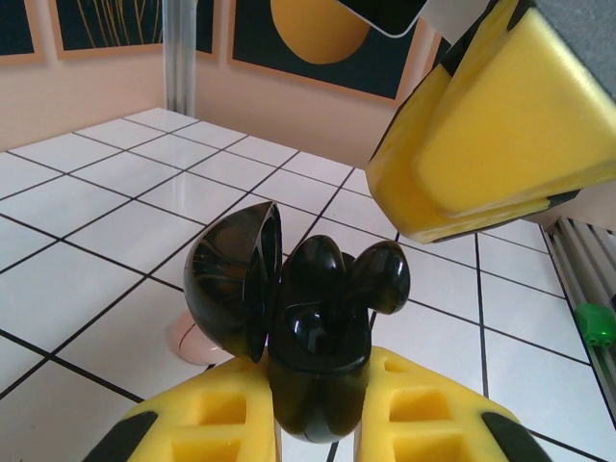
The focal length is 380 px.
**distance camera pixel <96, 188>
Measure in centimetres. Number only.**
44.8

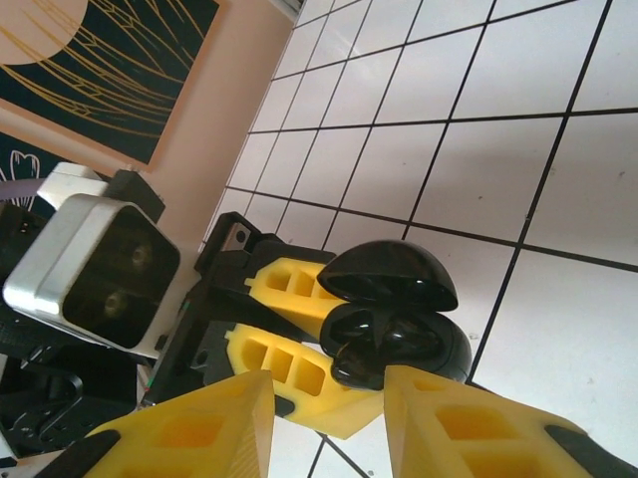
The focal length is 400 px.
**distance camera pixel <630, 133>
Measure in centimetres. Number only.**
24.2

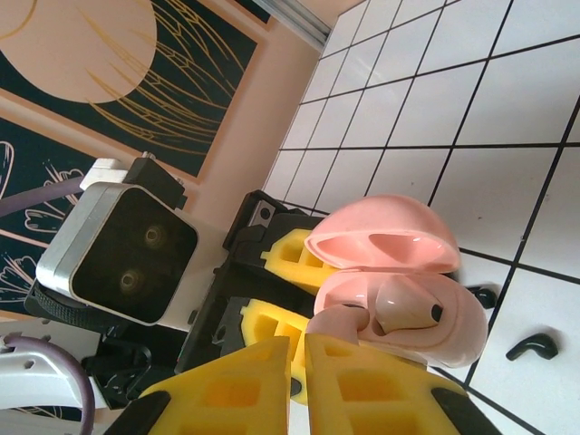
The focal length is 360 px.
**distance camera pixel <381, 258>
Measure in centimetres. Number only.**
10.3

